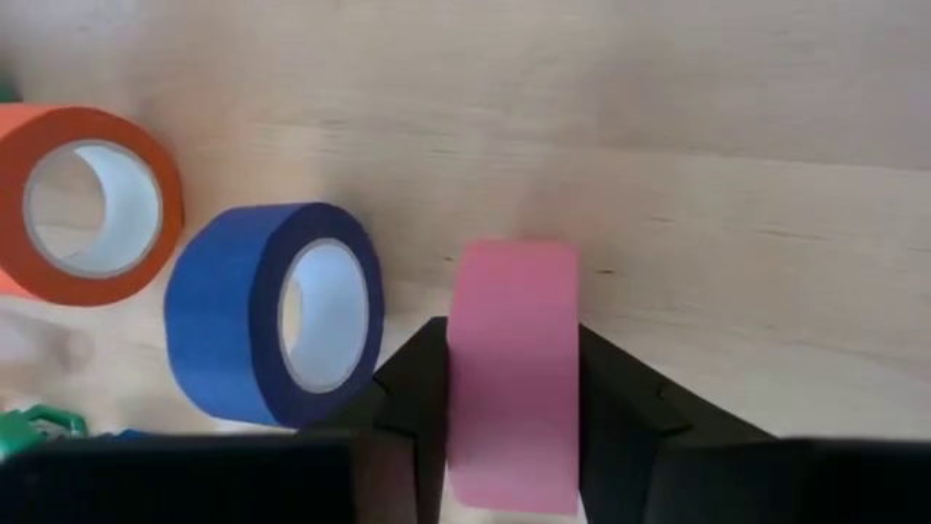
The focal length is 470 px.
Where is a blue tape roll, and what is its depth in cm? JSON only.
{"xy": [277, 312], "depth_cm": 10.7}
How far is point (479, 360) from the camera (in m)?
0.083
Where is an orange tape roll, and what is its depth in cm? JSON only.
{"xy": [88, 204], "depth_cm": 18.7}
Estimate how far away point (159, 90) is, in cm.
16.2
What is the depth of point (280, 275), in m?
0.109
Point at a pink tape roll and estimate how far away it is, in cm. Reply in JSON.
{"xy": [512, 376], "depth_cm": 8.2}
